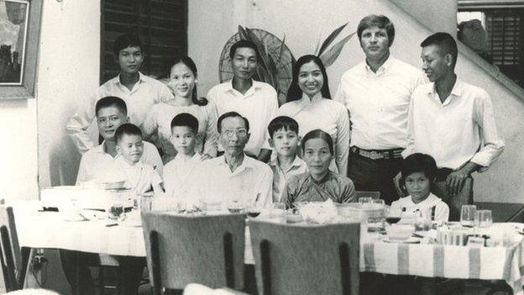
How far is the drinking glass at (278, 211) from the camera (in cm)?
449.0
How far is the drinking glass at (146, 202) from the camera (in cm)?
456.6
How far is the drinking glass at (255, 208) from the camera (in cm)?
450.4
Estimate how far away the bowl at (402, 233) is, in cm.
403.5
